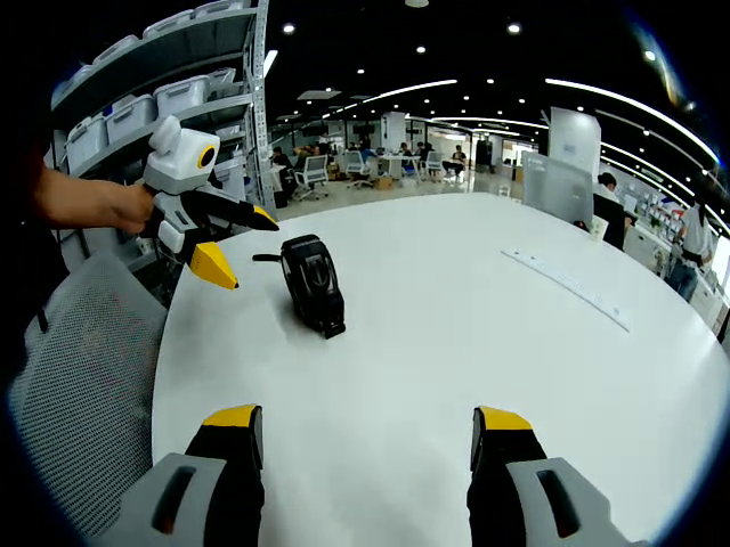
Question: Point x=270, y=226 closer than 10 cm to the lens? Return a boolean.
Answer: false

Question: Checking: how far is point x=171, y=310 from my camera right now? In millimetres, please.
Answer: 279

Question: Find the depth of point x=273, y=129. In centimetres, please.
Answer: 437

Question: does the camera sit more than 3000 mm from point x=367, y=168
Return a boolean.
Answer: true

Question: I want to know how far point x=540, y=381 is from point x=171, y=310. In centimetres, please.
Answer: 48

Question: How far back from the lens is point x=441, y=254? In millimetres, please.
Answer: 402

